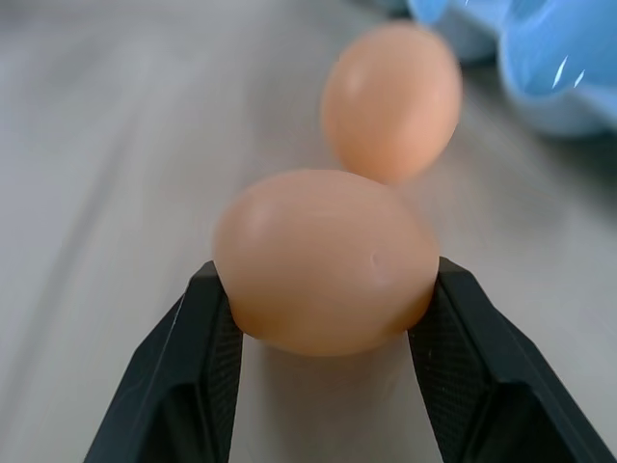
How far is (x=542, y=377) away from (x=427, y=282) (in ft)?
0.08

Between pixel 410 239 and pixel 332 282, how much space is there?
19 mm

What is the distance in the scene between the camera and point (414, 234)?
3.07 inches

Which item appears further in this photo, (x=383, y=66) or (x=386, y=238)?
(x=383, y=66)

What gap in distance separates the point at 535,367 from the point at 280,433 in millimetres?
52

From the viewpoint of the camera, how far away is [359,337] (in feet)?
0.23

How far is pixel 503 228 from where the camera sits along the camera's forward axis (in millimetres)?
107

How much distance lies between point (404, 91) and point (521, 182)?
0.05 metres

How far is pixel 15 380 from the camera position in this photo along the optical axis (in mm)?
103

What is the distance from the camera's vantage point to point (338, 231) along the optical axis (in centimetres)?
7.2

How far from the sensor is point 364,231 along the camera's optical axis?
0.239 ft

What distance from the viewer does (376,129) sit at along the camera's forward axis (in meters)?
0.09

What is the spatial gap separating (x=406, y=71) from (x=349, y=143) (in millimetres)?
23

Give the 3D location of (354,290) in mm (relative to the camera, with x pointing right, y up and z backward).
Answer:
(9, -11, -69)

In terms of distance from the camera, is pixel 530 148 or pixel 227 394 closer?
pixel 227 394

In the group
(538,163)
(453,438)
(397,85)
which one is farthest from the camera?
(538,163)

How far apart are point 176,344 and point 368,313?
0.03 m

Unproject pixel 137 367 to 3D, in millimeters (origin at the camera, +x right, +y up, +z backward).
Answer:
(-28, -23, -63)

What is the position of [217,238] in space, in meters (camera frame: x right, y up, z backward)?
(-0.018, -0.002, -0.080)

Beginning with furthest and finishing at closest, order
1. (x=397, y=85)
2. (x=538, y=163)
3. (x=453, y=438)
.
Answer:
(x=538, y=163)
(x=397, y=85)
(x=453, y=438)

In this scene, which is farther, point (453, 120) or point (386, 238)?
point (453, 120)

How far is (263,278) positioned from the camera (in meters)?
0.07

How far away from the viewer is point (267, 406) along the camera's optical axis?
8.4 centimetres
